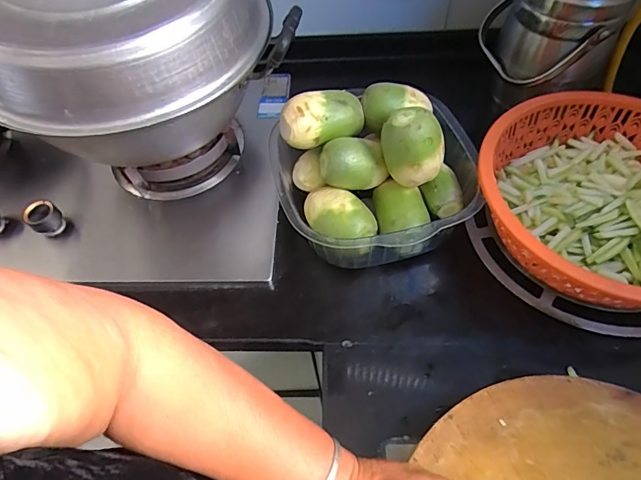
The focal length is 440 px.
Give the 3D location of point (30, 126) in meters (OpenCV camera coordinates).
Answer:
(-0.281, -0.110, 0.423)

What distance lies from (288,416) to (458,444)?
17.2 centimetres

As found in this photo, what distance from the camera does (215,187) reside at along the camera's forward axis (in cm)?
65.0

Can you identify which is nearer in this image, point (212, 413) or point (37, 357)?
point (37, 357)

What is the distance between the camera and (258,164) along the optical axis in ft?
2.232

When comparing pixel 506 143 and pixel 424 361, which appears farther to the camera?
pixel 506 143

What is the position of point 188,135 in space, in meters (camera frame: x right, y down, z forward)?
(-0.155, -0.123, 0.514)

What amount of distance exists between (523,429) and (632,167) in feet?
1.263

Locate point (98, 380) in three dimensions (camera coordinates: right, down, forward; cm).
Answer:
(-11.9, 7.6, 23.4)

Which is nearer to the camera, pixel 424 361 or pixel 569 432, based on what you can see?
pixel 569 432

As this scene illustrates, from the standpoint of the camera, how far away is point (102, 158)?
50.1 centimetres

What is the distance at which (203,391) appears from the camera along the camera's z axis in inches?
12.14

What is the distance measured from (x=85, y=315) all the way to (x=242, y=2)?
423 millimetres

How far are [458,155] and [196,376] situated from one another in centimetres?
43.8

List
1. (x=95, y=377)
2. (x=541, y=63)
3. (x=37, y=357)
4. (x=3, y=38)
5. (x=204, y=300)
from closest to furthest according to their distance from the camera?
(x=37, y=357), (x=95, y=377), (x=3, y=38), (x=204, y=300), (x=541, y=63)

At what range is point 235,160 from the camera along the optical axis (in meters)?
0.669

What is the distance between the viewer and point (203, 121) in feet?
1.641

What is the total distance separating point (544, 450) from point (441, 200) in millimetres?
287

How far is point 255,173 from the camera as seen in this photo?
675 mm

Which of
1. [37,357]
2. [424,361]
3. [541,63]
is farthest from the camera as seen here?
[541,63]

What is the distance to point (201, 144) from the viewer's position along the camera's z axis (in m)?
0.569

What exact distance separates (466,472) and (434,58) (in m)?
0.724

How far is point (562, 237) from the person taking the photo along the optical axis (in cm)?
52.9
